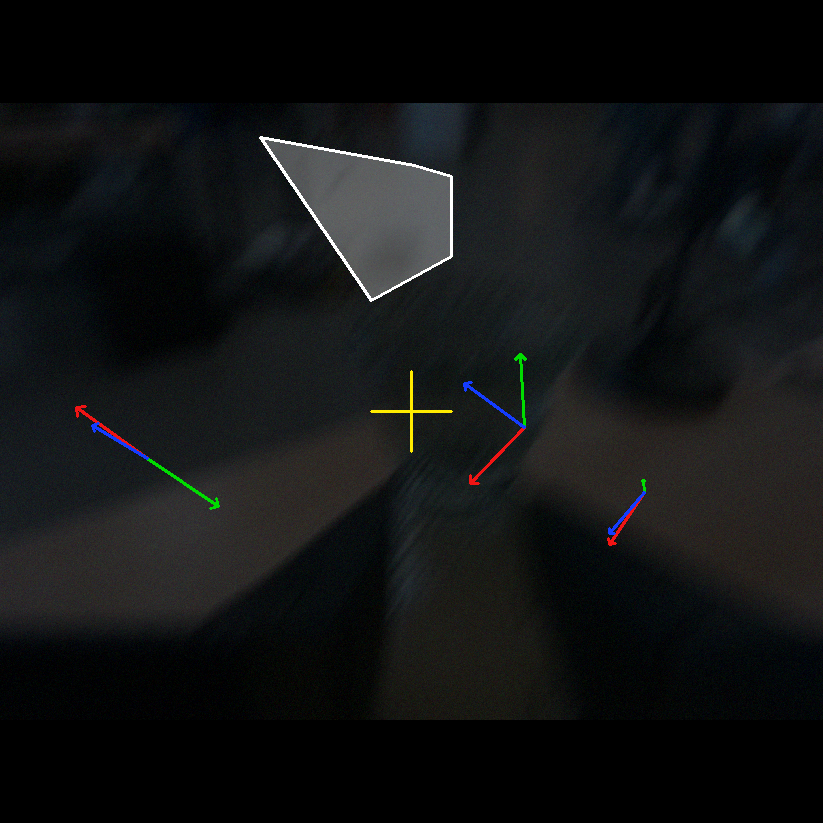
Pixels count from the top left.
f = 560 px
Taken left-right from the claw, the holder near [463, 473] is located 0.1 cm left.
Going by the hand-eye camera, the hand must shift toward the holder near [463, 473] up.
